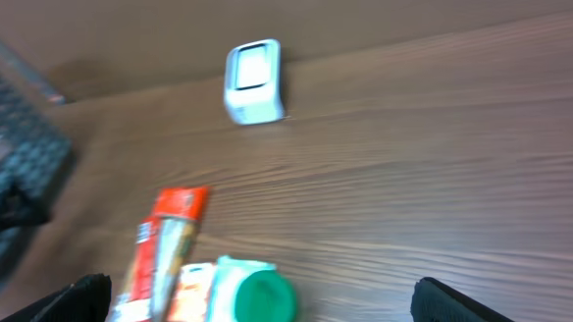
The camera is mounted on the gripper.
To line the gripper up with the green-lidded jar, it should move 9 mm to the right and 173 mm down.
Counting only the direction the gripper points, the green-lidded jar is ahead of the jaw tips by 148 mm.
